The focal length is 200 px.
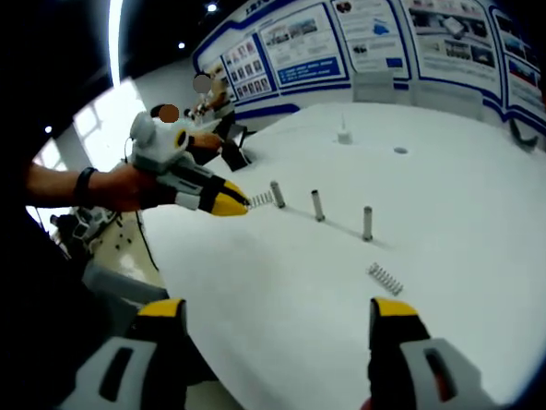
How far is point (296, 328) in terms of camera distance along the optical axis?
196 mm

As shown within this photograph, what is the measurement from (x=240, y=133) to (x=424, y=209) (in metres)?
0.550

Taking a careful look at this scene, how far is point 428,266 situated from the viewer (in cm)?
18.7

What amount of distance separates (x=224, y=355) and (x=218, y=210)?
0.193 metres

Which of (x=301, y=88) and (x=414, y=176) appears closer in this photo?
(x=414, y=176)

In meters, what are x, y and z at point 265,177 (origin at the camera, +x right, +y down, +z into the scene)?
(-0.021, -0.072, 0.509)

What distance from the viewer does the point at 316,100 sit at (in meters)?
2.323

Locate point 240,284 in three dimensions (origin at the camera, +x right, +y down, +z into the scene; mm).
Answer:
(-50, 120, 272)

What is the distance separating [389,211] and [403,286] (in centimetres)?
14.2

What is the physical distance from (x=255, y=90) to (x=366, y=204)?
332.9cm

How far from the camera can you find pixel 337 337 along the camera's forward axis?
0.171 metres

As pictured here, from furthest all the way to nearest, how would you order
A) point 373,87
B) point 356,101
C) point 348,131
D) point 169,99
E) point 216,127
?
point 169,99
point 216,127
point 356,101
point 373,87
point 348,131

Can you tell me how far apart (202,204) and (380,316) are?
0.225 meters

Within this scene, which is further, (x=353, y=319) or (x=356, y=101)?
(x=356, y=101)

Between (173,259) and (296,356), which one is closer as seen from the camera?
(296,356)

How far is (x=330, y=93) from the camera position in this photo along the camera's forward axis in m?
2.104

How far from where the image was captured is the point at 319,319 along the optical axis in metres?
0.196

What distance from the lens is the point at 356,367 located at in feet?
0.442

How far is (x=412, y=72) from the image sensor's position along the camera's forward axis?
1.190 m

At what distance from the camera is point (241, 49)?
2.432 meters

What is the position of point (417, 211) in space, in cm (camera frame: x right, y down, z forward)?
(24.4, 0.8, 26.3)

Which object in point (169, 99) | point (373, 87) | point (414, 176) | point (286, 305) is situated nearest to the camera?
point (286, 305)

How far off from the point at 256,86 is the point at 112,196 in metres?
3.325
